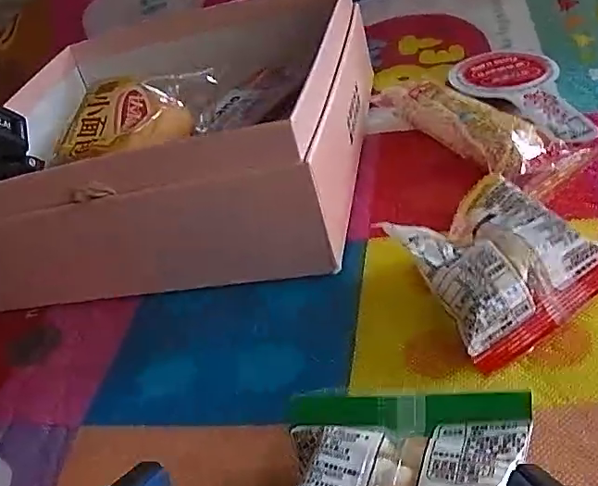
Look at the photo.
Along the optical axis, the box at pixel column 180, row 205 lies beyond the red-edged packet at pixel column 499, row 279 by 4.1 centimetres.
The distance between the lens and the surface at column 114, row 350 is 27.1 centimetres.
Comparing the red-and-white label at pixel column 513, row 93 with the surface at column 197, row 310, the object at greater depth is the red-and-white label at pixel column 513, row 93.
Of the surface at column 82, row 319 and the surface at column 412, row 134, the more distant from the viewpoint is the surface at column 412, row 134.
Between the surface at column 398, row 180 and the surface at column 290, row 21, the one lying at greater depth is the surface at column 290, row 21.
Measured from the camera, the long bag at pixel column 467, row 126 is 30.2 centimetres away.
